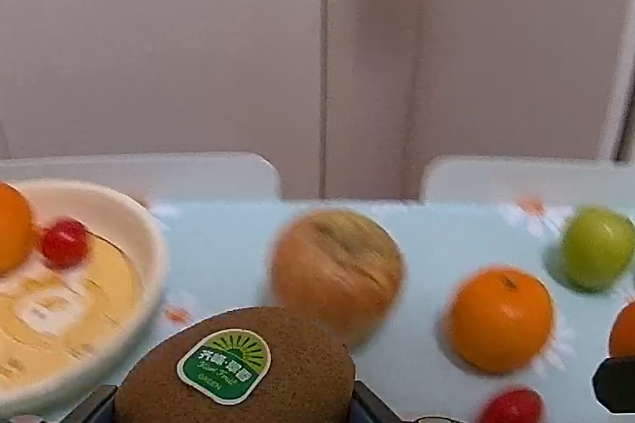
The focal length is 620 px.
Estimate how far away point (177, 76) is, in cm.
127.8
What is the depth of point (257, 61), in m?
1.244
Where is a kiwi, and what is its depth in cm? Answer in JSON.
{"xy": [234, 422], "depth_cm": 12.3}
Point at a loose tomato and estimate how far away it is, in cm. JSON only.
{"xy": [510, 414], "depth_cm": 24.8}
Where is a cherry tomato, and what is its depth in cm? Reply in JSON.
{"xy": [64, 244], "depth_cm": 36.6}
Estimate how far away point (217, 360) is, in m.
0.131
